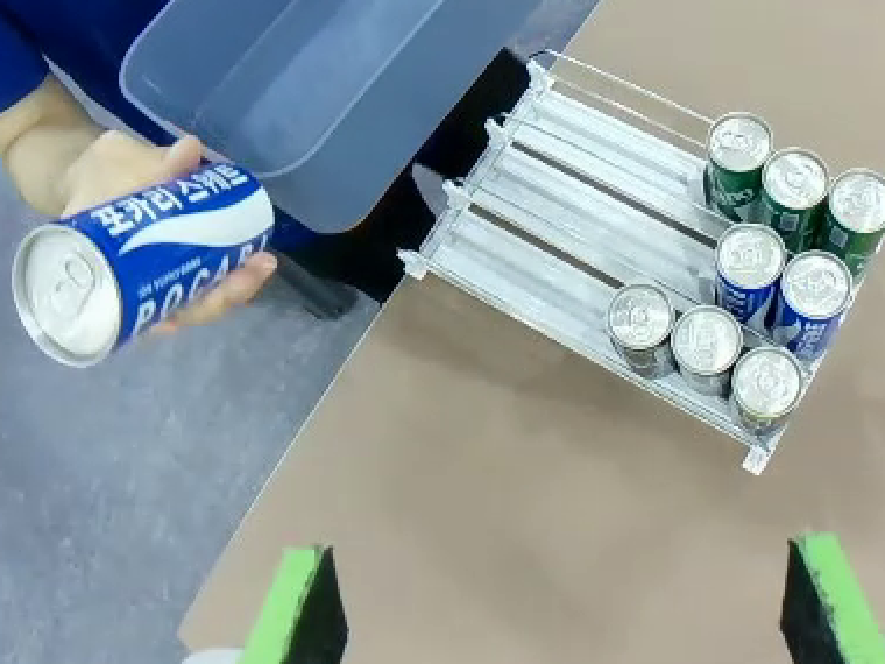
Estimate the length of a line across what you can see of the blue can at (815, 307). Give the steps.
Physical size ~ 4.7 cm
Edge pixels: (780, 290), (838, 319)
Size in pixels = sqrt((838 - 780)**2 + (319 - 290)**2) = 65 px
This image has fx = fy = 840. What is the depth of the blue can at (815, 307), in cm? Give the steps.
Depth = focal length * physical size / size in pixels = 840 * 4.7 / 65 = 60.7 cm
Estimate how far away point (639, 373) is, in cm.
68.5
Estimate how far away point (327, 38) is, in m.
0.634
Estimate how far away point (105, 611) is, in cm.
160.9
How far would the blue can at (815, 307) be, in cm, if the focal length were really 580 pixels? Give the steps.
Depth = focal length * physical size / size in pixels = 580 * 4.7 / 65 = 41.9 cm
